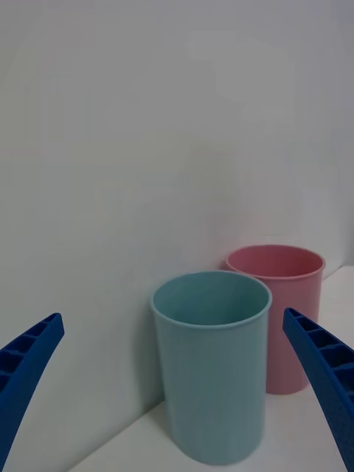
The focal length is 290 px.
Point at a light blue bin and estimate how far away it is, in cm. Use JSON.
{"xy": [213, 369], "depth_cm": 34.9}
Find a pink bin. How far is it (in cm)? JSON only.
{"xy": [287, 293], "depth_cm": 44.3}
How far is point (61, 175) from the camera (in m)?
0.34
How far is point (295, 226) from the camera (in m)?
0.71
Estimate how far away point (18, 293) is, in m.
0.33
